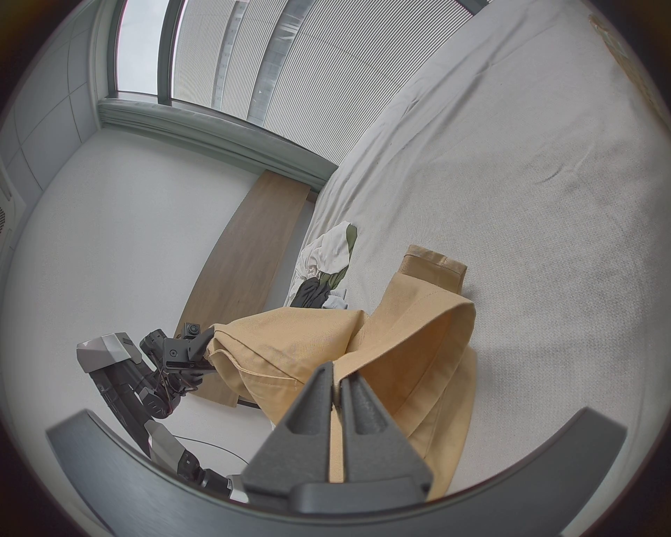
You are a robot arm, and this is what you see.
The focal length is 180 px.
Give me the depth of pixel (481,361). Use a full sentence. Pixel (481,361) appears at a camera distance of 0.119 m.
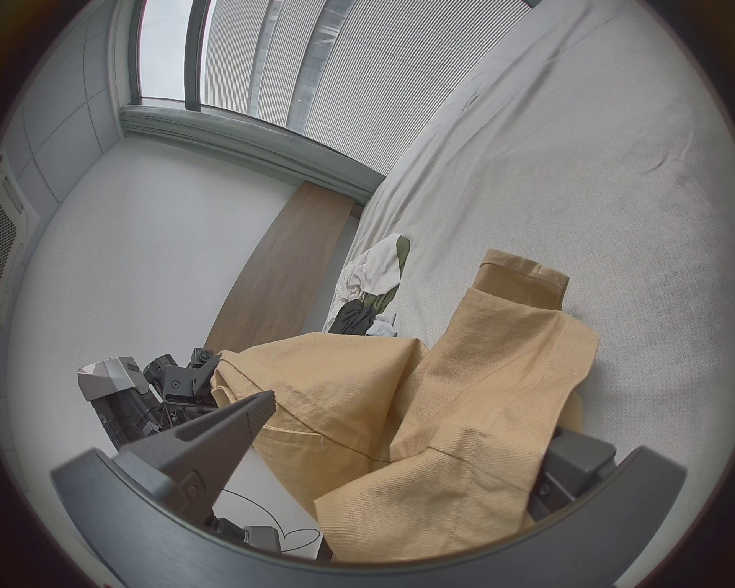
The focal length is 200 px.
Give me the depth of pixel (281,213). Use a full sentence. Pixel (281,213) appears at a camera distance of 1.088 m.
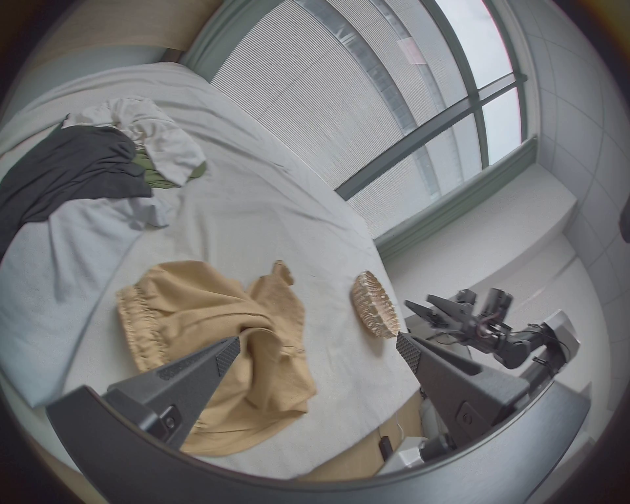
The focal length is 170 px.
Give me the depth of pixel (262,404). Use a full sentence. Pixel (262,404) appears at a camera distance of 0.162 m.
